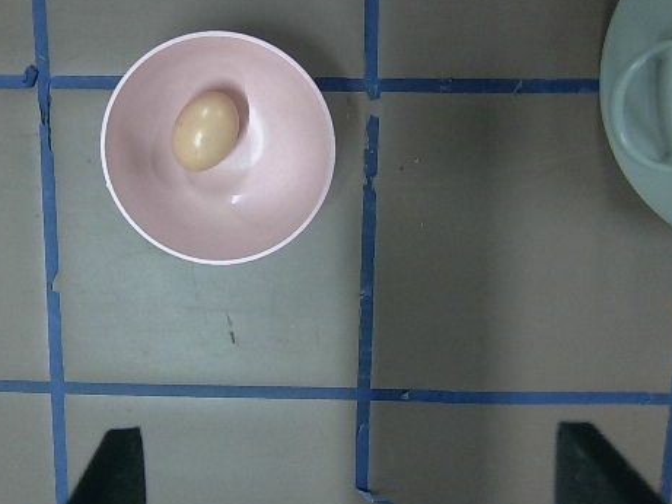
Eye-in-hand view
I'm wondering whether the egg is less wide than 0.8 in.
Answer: nope
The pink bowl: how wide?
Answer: 5.9 in
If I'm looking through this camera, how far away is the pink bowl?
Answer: 19.0 in
